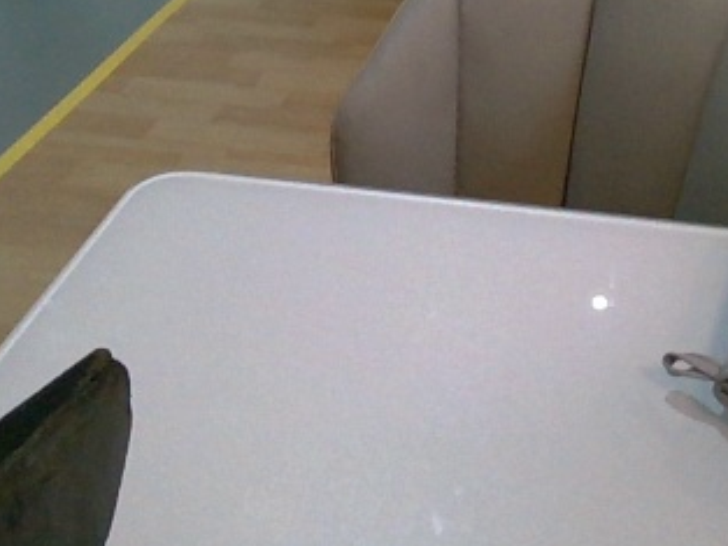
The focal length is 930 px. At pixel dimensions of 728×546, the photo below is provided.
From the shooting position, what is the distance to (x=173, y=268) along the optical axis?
2.395ft

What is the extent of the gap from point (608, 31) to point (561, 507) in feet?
1.569

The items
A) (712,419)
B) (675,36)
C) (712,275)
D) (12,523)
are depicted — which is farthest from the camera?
(675,36)

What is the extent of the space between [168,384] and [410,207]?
0.927ft

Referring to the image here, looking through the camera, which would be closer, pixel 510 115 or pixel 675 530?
pixel 675 530

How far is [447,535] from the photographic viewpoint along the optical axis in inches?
20.25

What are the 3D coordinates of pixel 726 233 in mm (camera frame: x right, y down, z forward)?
(304, -33, 759)

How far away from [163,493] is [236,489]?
40 mm

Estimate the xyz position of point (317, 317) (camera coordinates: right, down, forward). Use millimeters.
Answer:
(-32, 31, 678)

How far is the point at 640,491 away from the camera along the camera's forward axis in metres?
0.533

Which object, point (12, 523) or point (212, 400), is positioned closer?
point (12, 523)

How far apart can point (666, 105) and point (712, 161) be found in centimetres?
6.8

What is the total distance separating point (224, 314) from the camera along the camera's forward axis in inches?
26.76

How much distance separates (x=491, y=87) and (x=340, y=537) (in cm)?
49.1

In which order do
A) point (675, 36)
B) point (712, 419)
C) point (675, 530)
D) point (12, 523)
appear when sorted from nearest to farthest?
point (12, 523)
point (675, 530)
point (712, 419)
point (675, 36)

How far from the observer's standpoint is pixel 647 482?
0.540 meters

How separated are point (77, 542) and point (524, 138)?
825 millimetres

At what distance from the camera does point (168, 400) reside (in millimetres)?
607

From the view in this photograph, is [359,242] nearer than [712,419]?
No

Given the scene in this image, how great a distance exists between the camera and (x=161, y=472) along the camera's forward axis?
556mm

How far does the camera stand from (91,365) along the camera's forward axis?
9.8 centimetres

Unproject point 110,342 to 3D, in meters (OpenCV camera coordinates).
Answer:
(-0.173, 0.047, 0.657)

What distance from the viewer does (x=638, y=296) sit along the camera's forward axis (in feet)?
2.253
